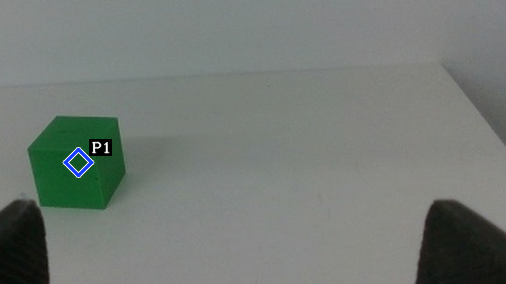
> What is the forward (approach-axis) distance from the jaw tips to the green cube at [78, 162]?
29.6 cm
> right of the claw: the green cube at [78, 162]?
nope
